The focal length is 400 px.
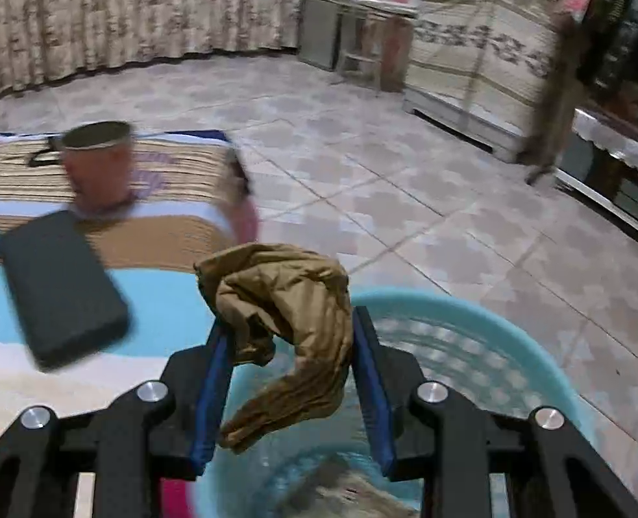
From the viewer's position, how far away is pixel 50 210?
1.090ft

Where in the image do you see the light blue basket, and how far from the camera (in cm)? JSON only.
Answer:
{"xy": [542, 371], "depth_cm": 25.5}

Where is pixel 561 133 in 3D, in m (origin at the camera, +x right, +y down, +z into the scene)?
(1.280, -0.606, 1.731)

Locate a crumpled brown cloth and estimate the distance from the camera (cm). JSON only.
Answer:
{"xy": [289, 306], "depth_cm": 10.3}

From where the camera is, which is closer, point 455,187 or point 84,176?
point 84,176

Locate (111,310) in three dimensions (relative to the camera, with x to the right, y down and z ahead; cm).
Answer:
(-13.9, 3.8, 24.3)

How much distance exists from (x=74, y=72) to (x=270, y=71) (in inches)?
52.41

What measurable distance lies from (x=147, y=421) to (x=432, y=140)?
1.99 metres

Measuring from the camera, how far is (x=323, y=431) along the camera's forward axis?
381 millimetres

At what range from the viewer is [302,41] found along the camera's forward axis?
2.69 metres

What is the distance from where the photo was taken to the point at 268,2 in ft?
8.06

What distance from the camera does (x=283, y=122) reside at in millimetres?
1758

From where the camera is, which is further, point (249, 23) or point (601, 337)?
point (249, 23)

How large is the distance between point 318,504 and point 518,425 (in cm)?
33.9

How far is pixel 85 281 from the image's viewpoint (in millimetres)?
256

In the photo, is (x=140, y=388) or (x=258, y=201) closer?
(x=140, y=388)

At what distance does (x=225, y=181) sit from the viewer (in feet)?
1.46

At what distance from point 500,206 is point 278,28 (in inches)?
85.80

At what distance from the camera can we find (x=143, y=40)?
2.13m
